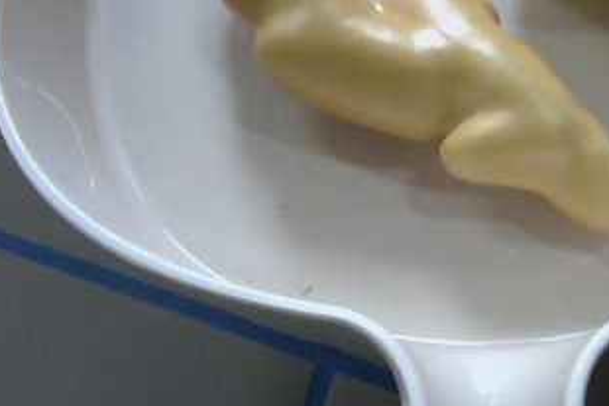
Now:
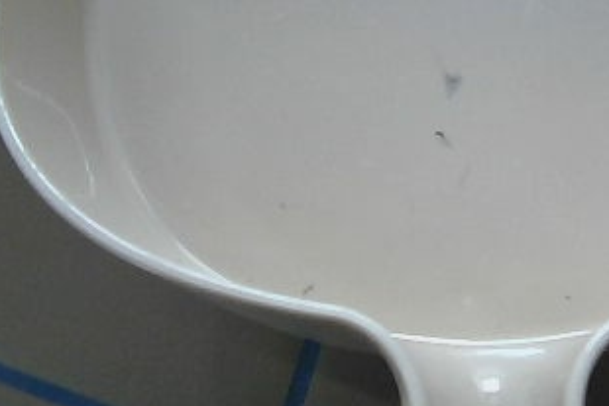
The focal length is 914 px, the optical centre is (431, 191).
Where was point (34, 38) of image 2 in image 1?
moved
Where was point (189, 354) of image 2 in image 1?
hidden
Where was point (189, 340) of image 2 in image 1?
hidden
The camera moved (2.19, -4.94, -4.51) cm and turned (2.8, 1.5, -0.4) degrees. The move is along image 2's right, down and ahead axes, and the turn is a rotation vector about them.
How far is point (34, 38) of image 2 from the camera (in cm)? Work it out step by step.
Match in image 1: it moved, so can't triangulate
Depth by eye ~ 21.4 cm
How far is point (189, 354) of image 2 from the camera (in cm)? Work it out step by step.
Match in image 1: hidden, so can't triangulate
Depth by eye ~ 48.7 cm
